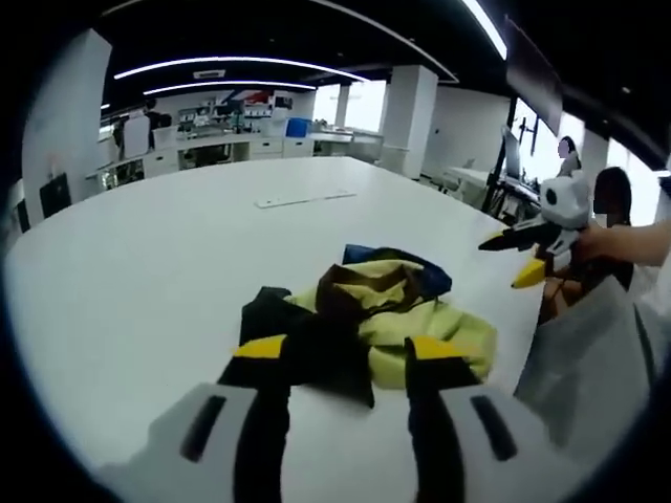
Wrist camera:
The white table seen at <157, 252> has a depth from the camera of twelve inches.
The photo places the crumpled garment seen at <383, 309> at a depth of nine inches.
The range from the camera to pixel <160, 209> is seventeen inches.
The real-world distance between pixel <218, 78> and the white table seen at <157, 252> is approximately two hundred seventy-two inches.
The camera depth at the thin pale strip seen at <304, 197> is twenty-three inches.
From the viewpoint of this photo, pixel <342, 370> is seven inches away.
The depth of pixel <218, 78> is one hundred sixty-two inches.
The photo places pixel <348, 420> at a depth of six inches.
